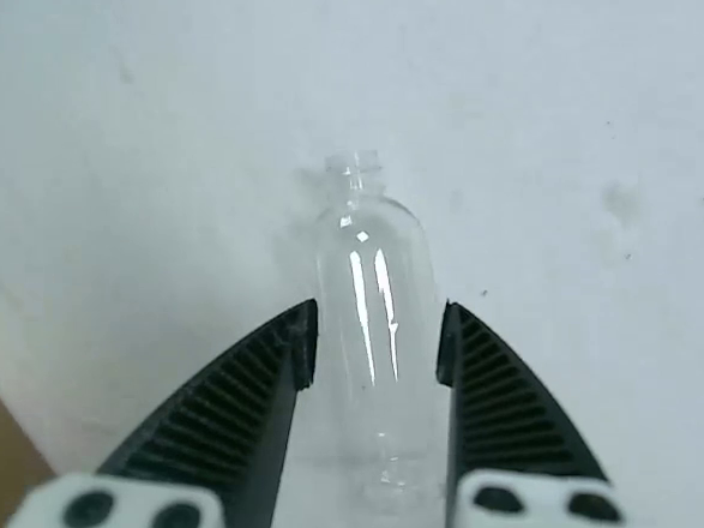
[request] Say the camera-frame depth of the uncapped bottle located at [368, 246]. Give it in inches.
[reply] It's 7.9 in away.
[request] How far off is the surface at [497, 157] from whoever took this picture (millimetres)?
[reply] 195 mm or so.
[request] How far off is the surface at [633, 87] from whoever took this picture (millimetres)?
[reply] Roughly 186 mm from the viewpoint.
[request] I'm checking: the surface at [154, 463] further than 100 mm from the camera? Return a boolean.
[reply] false
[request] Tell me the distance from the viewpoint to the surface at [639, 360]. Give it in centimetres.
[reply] 18.3 cm from the camera.
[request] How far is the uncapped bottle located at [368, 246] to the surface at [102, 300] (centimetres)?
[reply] Straight line: 11.4 cm.
